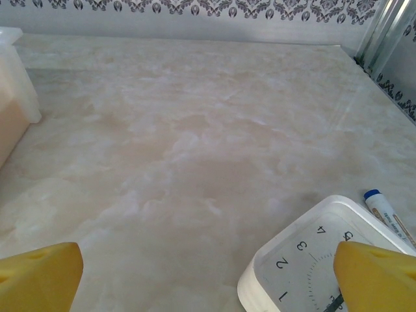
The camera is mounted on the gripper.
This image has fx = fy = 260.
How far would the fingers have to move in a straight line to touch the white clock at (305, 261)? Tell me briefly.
About 7.3 centimetres straight-line.
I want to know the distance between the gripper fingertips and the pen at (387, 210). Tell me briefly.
16.6 centimetres.
